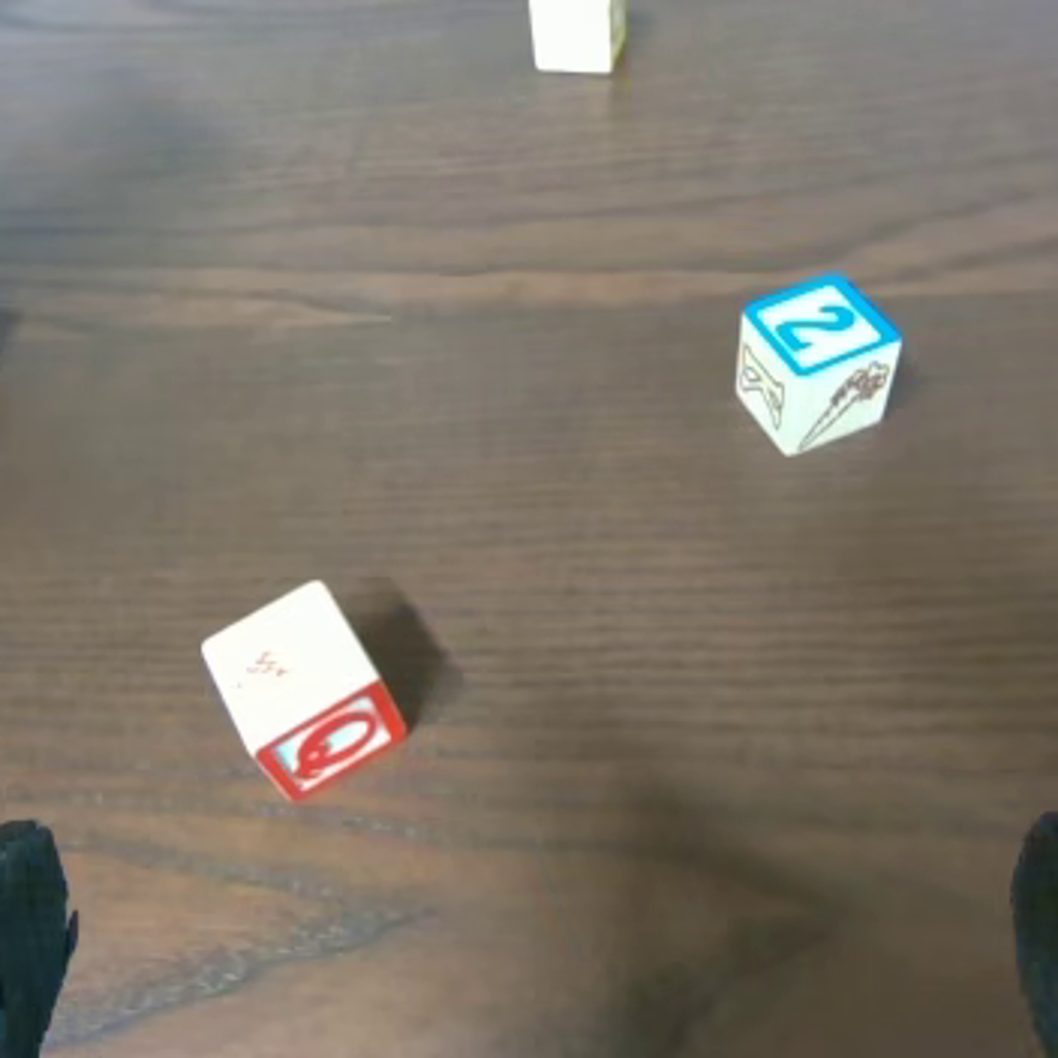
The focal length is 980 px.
Measure the width of the block at column 299, row 680 from the image. Answer: Close to 0.030 m.
need width of the white cube at column 819, row 350 Answer: About 0.042 m across.
Based on this photo, what's the distance between the white cube at column 819, row 350 and the block at column 299, row 680? Answer: Straight line: 0.145 m.
Which of these is closer to the viewer: the block at column 299, row 680 or the white cube at column 819, row 350? Answer: That's the block.
